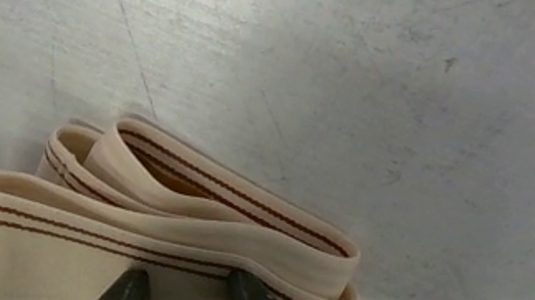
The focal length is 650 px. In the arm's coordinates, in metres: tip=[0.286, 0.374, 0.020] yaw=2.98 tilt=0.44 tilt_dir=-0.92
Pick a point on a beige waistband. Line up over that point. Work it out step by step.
Beige waistband: pixel (121, 198)
Where the gripper would land: (177, 273)
Gap right in the picture ≈ -0.014 m
Gap up in the picture ≈ 0.016 m
Picture right, in the arm's axes = (cos(yaw), sin(yaw)) = (cos(2.98), sin(2.98)) = (-0.987, 0.161)
Picture up, in the arm's axes = (-sin(yaw), cos(yaw)) = (-0.161, -0.987)
Move = gap right * picture right + gap up * picture up = -0.014 * (-0.987, 0.161) + 0.016 * (-0.161, -0.987) = (0.011, -0.018) m
New position = tip + move = (0.286, 0.374) + (0.011, -0.018) = (0.297, 0.356) m
Distance to move = sqrt(0.011^2 + (-0.018)^2) = 0.021 m
Lined up before the move (within 0.02 m)? 0.021 >= 0.02, so no
